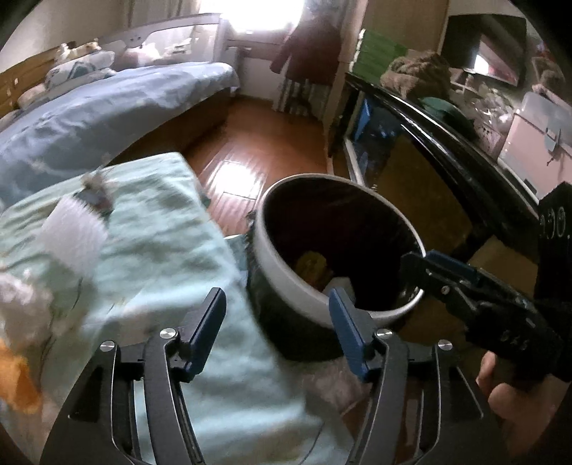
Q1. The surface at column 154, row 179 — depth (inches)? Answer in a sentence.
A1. I'd estimate 10 inches.

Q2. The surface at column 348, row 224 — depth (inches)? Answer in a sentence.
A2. I'd estimate 12 inches.

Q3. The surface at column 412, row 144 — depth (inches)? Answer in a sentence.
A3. I'd estimate 14 inches.

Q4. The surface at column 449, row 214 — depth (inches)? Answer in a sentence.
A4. I'd estimate 10 inches.

